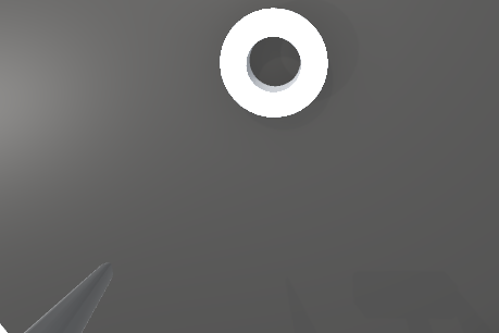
<question>Which way must you shift to be aligned with the roll of tape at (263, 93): left or right?</question>
<answer>left</answer>
<question>What's the left-right and up-down distance between where the gripper is pointing and the point at (50, 96)?</question>
<answer>157 mm left, 12 mm up</answer>
<question>How far is the roll of tape beyond where the jaws currently end, along the gripper axis?</question>
<answer>roughly 139 mm</answer>
<question>how far left-right is the point at (249, 70) relative to the hand</question>
<answer>24 mm left</answer>
<question>how far do I still have to push forward to be even with the point at (249, 70)</question>
<answer>roughly 151 mm</answer>
<question>camera to the point at (50, 96) distance pls</question>
<answer>roughly 255 mm</answer>
